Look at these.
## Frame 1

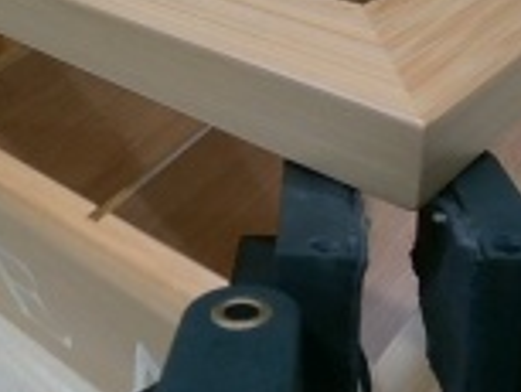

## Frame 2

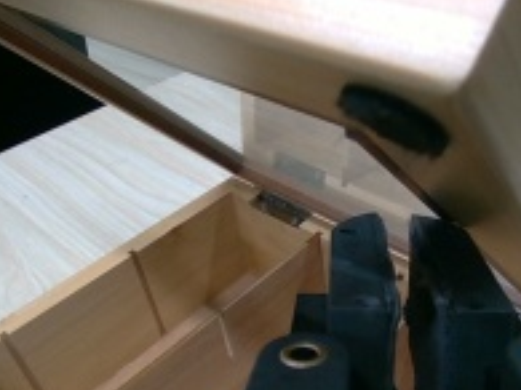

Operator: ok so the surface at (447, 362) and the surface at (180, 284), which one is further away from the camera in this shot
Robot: the surface at (180, 284)
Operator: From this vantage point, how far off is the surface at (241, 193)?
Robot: 34.4 centimeters
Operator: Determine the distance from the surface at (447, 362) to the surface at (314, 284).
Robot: 24.0 centimeters
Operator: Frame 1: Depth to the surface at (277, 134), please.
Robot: 9.3 centimeters
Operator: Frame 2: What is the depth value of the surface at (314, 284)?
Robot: 31.2 centimeters
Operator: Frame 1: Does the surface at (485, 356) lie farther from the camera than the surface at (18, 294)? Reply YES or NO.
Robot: NO
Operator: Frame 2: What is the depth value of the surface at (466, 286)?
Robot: 7.7 centimeters
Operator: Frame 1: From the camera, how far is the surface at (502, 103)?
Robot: 9.0 centimeters
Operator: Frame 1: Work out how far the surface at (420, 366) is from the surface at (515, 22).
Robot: 5.2 centimeters
